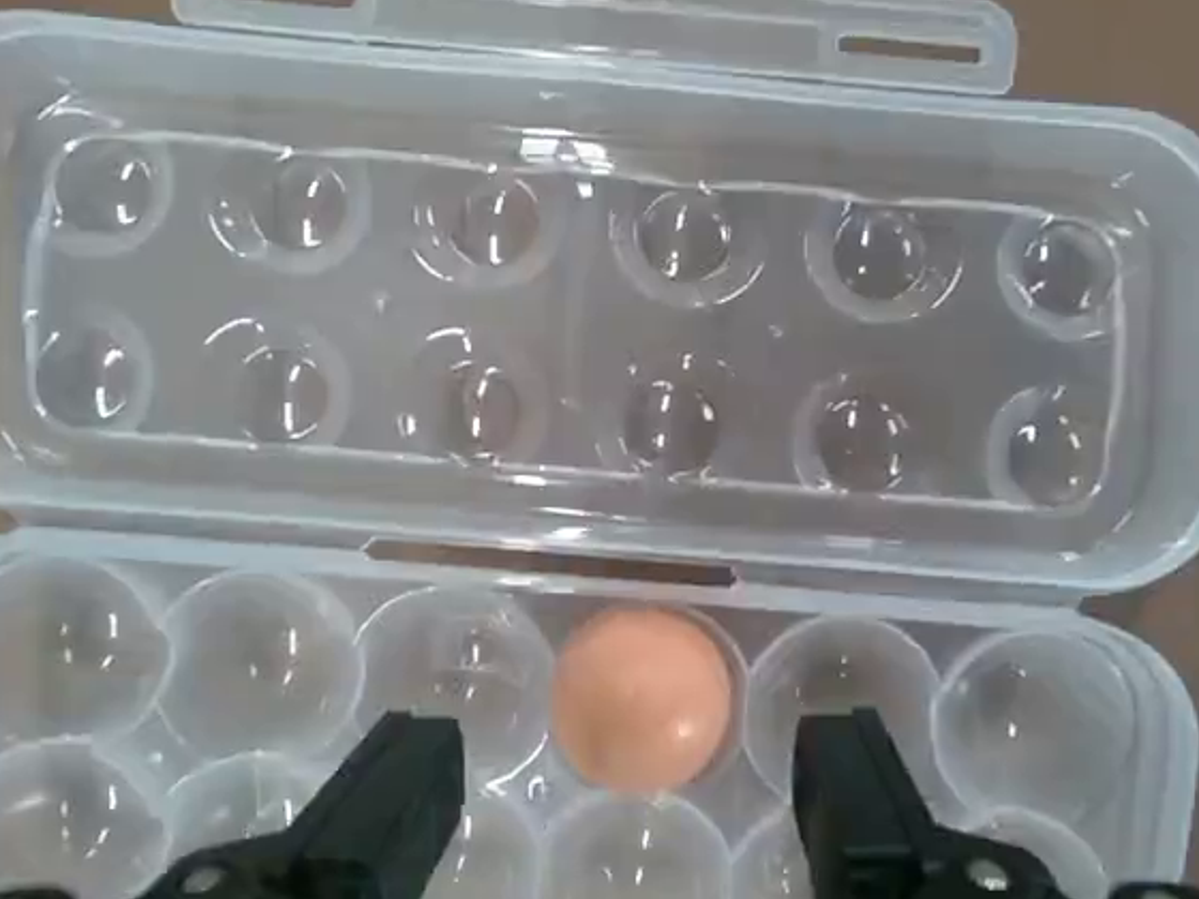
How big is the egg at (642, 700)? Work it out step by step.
Actual size ≈ 4.1 cm
Endpoints: (642, 608), (642, 793)
Size in pixels = 793 − 608 = 185 px
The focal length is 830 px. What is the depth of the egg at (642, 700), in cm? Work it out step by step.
Depth = focal length × actual size / size in pixels = 830 × 4.1 / 185 = 18.4 cm
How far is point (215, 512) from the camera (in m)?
0.187
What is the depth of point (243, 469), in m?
0.198
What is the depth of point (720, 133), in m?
0.195
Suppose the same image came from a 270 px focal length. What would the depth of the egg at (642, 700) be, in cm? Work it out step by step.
Depth = focal length × actual size / size in pixels = 270 × 4.1 / 185 = 6.0 cm
